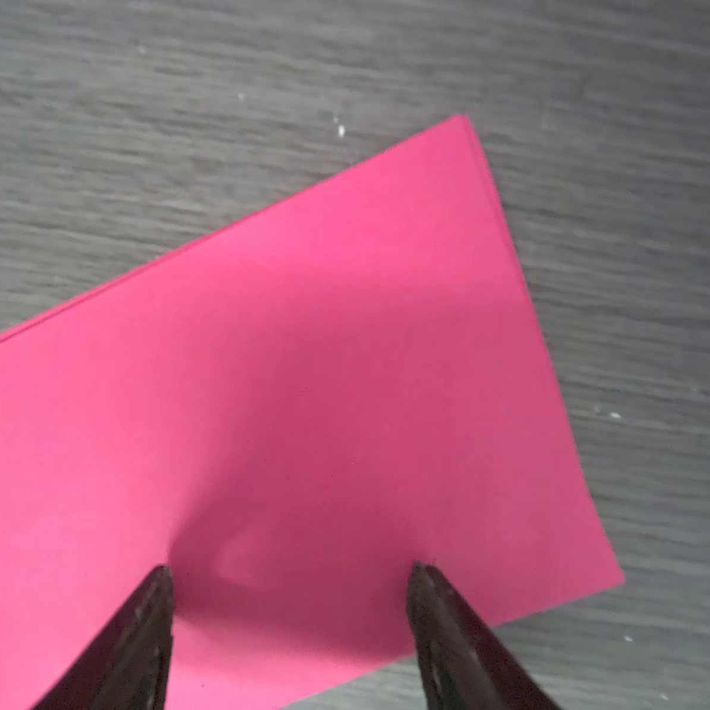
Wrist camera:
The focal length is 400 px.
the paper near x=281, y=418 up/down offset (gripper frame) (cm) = 3.6 up
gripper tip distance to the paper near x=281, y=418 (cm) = 3.9
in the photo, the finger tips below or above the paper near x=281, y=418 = below
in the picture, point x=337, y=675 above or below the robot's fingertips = below
